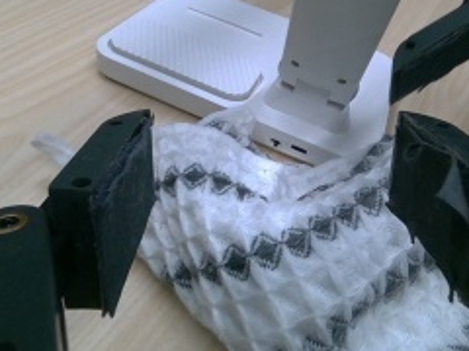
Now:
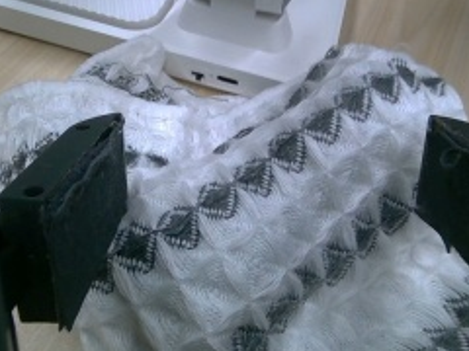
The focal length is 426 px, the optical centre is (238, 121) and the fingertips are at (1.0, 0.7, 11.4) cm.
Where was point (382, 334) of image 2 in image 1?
[417, 344]
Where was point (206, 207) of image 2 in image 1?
[289, 242]
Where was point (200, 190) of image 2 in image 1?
[284, 230]
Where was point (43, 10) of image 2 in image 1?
[160, 74]
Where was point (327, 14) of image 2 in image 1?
[376, 109]
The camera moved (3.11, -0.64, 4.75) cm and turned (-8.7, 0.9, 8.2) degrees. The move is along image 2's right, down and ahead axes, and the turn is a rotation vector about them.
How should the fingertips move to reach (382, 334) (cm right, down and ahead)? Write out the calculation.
Match in image 1: (417, 344)
Lens distortion: small
With the camera's turn undone = (417, 344) rotated by (8.7, -0.9, -8.2) degrees = (422, 241)
Shift in y = 241 - 334 = -93 px
Pixels from centre = 241 - 121 = 120 px
Depth = (focal length · move down - pixels from centre · move ahead) / shift = (426 · (-0.64) - 120 · 4.75) / (-93) = (-272.64 - 570) / (-93) = -842.64 / (-93) = 9.1 cm
Right of the camera = (x - centre x) · depth / focal length = (382 - 238) · 9.1 / 426 = 3.1 cm
Down from the camera = (y - centre y) · depth / focal length = (334 - 121) · 9.1 / 426 = 4.5 cm
From the fingertips = (right, down, depth) - fingertips = (3.1, 4.5, 9.1) - (1.0, 0.7, 11.4) = (2.1, 3.8, -2.3) cm
Between the fingers? no
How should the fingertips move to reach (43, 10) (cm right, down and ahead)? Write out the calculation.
Match in image 1: (160, 74)
Lens distortion: small
With the camera's turn undone = (160, 74) rotated by (8.7, -0.9, -8.2) degrees = (140, 19)
Shift in x = 140 - 43 = 97 px
Pixels from centre = 140 - 238 = -98 px
Depth = (focal length · move right - pixels from centre · move ahead) / shift = (426 · 3.11 - (-98) · 4.75) / 97 = (1324.86 - (-465.5)) / 97 = 1790.36 / 97 = 18.5 cm
Right of the camera = (x - centre x) · depth / focal length = (43 - 238) · 18.5 / 426 = -8.5 cm
Down from the camera = (y - centre y) · depth / focal length = (10 - 121) · 18.5 / 426 = -4.8 cm
From the fingertips = (right, down, depth) - fingertips = (-8.5, -4.8, 18.5) - (1.0, 0.7, 11.4) = (-9.5, -5.5, 7.1) cm
Between the fingers? no
